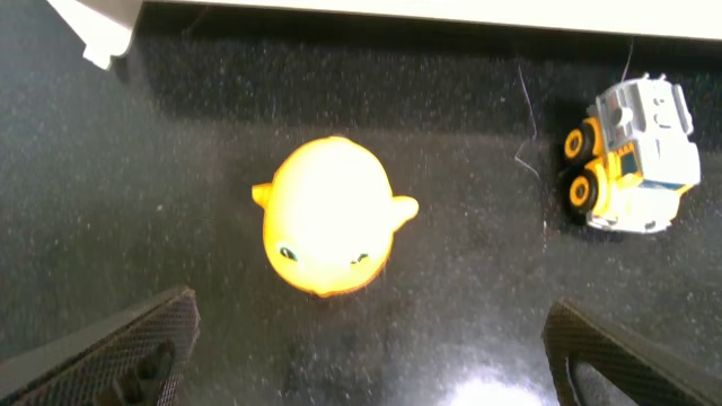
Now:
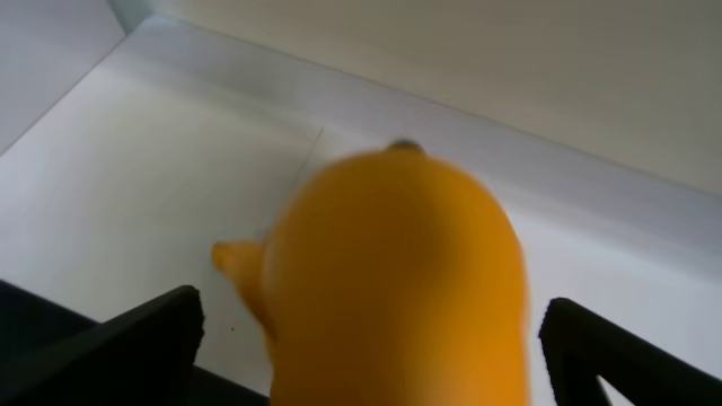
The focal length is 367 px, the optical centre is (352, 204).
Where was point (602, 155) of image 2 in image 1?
out of view
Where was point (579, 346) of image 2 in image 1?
on the gripper
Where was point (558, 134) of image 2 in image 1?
out of view
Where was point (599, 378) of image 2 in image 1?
on the gripper
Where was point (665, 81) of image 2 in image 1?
out of view
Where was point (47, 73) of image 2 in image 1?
out of view
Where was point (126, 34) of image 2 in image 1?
out of view
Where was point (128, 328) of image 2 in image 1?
on the gripper
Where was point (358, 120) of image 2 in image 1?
out of view
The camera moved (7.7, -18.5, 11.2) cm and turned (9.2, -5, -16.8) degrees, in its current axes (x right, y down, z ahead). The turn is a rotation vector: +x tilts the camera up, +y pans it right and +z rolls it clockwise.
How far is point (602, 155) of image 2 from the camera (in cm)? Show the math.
In image 1: out of view, so can't triangulate
Depth by eye ≈ 22.4 cm
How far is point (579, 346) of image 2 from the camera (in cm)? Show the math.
In image 1: it moves with the camera, so can't triangulate
Depth by eye ≈ 8.1 cm
